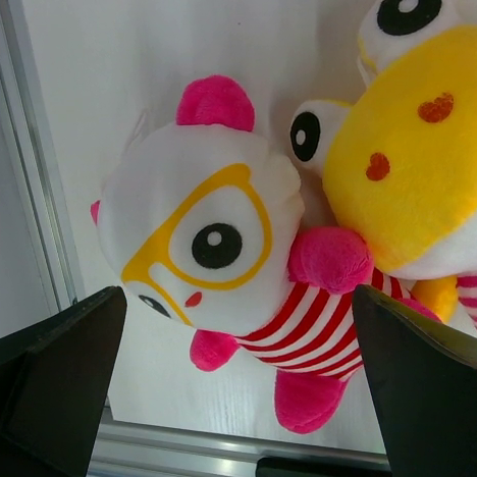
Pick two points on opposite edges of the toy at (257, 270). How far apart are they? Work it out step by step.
Physical size ≈ 16.7 cm
Opposite edges: (142, 142), (351, 373)
Size in the image = sqrt((351 - 142)^2 + (373 - 142)^2) = 312 px
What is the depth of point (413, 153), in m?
0.15
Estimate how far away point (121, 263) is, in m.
0.20
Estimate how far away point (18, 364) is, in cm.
8.0
